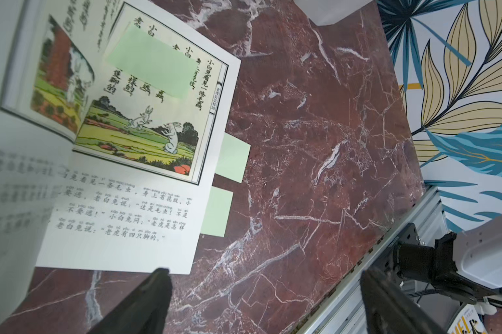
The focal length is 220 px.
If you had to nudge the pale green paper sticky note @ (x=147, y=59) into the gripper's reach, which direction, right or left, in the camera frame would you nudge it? right
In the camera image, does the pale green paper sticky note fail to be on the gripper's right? yes
